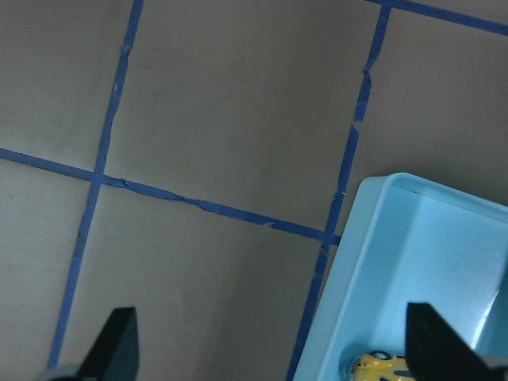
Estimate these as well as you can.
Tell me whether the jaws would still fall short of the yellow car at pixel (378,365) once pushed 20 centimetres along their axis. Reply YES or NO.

YES

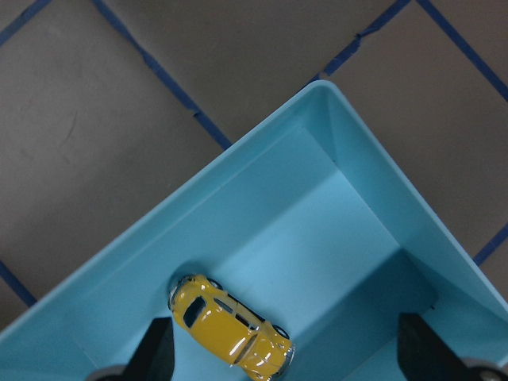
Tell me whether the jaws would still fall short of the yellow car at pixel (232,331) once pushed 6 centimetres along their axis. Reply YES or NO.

YES

